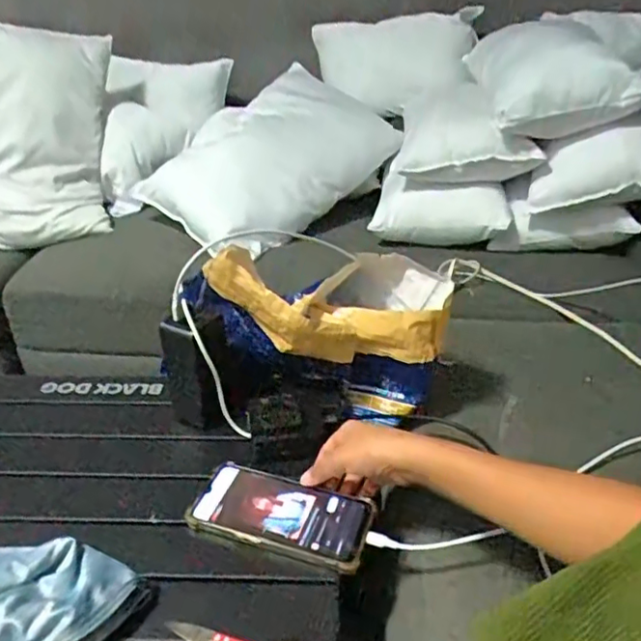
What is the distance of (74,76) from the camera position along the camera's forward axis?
3.989 ft

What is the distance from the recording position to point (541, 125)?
1.026 m

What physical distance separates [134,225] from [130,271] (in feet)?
0.423

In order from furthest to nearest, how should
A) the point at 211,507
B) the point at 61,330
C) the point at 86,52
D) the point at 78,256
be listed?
1. the point at 78,256
2. the point at 86,52
3. the point at 61,330
4. the point at 211,507

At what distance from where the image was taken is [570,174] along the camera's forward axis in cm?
109.7

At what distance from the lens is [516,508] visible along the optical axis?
1.506ft

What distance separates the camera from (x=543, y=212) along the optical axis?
110.6 centimetres

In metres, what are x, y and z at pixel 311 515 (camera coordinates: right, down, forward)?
(-0.009, 0.182, 0.567)

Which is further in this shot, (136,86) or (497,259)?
(136,86)

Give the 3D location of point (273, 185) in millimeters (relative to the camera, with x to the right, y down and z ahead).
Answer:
(-94, -270, 1216)

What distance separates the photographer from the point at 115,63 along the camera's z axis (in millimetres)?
1417

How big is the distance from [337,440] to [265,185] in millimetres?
753

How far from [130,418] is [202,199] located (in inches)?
23.94

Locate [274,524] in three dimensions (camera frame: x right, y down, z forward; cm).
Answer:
(-4.2, 18.8, 55.8)

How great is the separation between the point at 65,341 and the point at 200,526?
27.08 inches

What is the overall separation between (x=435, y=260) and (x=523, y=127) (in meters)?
0.302

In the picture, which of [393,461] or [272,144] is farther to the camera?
[272,144]

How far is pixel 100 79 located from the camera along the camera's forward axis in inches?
50.23

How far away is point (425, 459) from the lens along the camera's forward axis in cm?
50.5

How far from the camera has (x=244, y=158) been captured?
1209 millimetres

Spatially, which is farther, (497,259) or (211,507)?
(497,259)

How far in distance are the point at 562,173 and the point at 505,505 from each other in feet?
2.635

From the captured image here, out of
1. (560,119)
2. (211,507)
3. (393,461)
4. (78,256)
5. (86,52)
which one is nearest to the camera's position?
(393,461)
